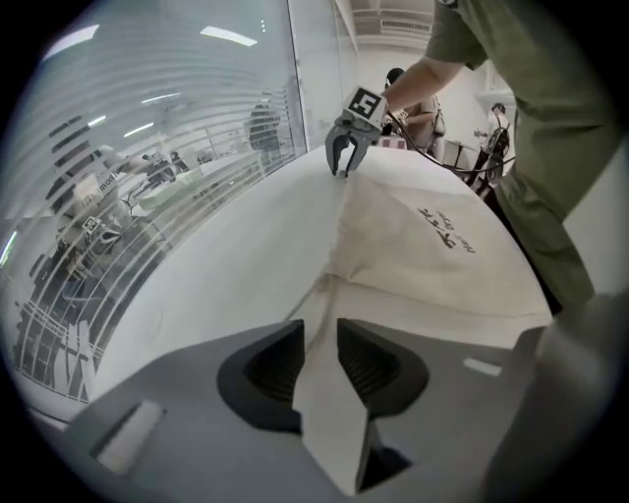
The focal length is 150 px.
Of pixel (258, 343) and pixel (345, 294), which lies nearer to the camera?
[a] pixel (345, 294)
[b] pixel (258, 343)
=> b
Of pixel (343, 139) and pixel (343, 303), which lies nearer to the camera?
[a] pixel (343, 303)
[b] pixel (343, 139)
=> a
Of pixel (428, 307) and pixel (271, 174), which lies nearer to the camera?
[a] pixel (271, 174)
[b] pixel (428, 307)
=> b
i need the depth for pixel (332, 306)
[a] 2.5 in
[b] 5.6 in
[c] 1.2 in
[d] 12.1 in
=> b
